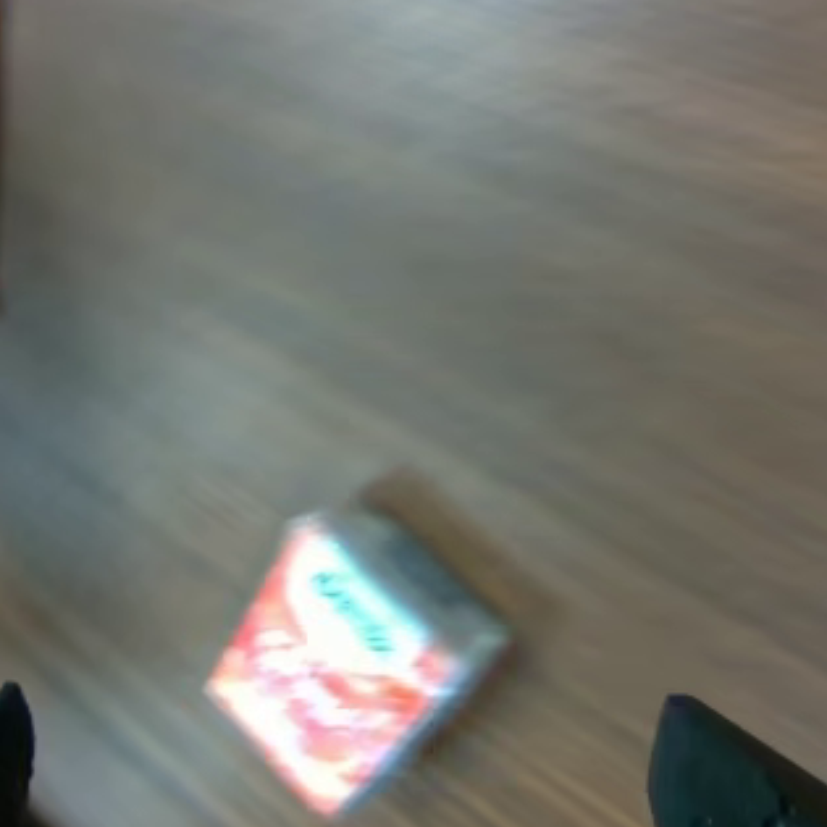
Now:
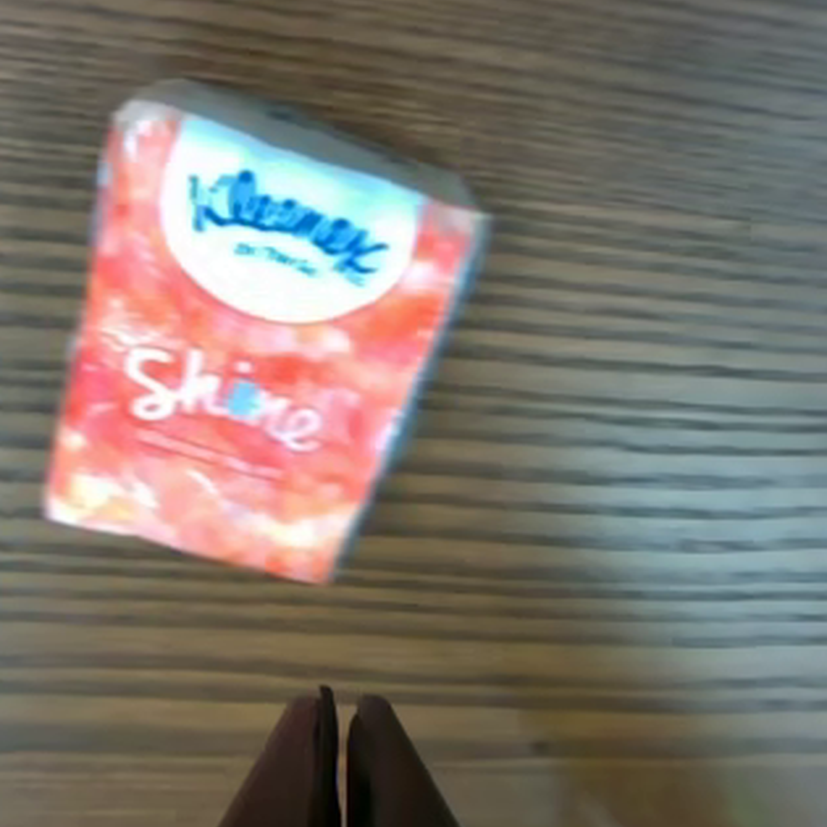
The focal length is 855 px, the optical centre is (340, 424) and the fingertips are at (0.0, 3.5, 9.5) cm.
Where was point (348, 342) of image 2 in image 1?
[371, 692]
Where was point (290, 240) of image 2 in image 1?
[350, 621]
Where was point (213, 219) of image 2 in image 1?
[316, 592]
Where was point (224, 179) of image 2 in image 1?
[320, 575]
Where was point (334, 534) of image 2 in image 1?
[338, 797]
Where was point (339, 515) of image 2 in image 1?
[344, 788]
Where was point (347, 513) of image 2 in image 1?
[349, 790]
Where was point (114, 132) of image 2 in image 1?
[289, 526]
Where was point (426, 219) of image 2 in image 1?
[424, 648]
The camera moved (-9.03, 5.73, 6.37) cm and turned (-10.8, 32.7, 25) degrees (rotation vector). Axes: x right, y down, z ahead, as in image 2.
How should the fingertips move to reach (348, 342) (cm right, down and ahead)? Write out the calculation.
Same point in image 1: (371, 692)
Lens distortion: small
With the camera's turn undone = (371, 692) rotated by (10.8, -32.7, -25) degrees = (-47, 616)
Shift in x = -47 - 348 = -395 px
Pixels from centre = -47 - 340 = -387 px
Depth = (focal length * move right - pixels from centre * move ahead) / shift = (855 * (-9.03) - (-387) * 6.37) / (-395) = (-7720.65 - (-2465.19)) / (-395) = -5255.46 / (-395) = 13.3 cm
Right of the camera = (x - centre x) * depth / focal length = (348 - 340) * 13.3 / 855 = 0.1 cm
Down from the camera = (y - centre y) * depth / focal length = (342 - 424) * 13.3 / 855 = -1.3 cm
Offset = (right, down, depth) - fingertips = (0.1, -1.3, 13.3) - (0.0, 3.5, 9.5) = (0.1, -4.8, 3.8) cm
Between the fingers? no
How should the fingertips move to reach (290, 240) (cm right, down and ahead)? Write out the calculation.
Same point in image 1: (350, 621)
Lens distortion: small
With the camera's turn undone = (350, 621) rotated by (10.8, -32.7, -25) degrees = (-107, 564)
Shift in x = -107 - 290 = -397 px
Pixels from centre = -107 - 340 = -447 px
Depth = (focal length * move right - pixels from centre * move ahead) / shift = (855 * (-9.03) - (-447) * 6.37) / (-397) = (-7720.65 - (-2847.39)) / (-397) = -4873.26 / (-397) = 12.3 cm
Right of the camera = (x - centre x) * depth / focal length = (290 - 340) * 12.3 / 855 = -0.7 cm
Down from the camera = (y - centre y) * depth / focal length = (240 - 424) * 12.3 / 855 = -2.6 cm
Offset = (right, down, depth) - fingertips = (-0.7, -2.6, 12.3) - (0.0, 3.5, 9.5) = (-0.7, -6.1, 2.8) cm
Between the fingers? no
